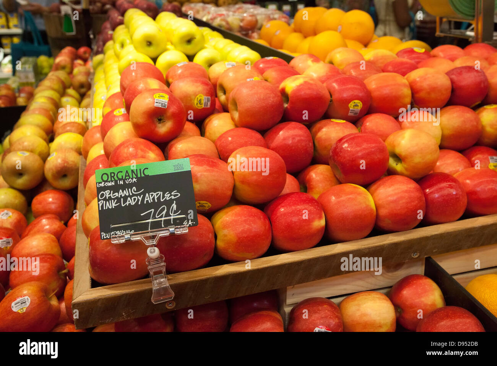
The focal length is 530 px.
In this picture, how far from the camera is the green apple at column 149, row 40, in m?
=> The green apple at column 149, row 40 sits about 1.092 m away.
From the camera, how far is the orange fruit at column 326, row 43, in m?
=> It's roughly 1.165 m from the lens.
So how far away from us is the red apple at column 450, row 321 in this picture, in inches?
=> That's 25.9 in.
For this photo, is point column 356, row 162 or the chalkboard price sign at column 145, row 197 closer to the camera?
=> Closer: the chalkboard price sign at column 145, row 197
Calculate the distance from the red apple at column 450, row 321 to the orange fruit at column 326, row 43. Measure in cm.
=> Around 70.4 cm.
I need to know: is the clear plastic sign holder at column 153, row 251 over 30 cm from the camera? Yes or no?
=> Yes
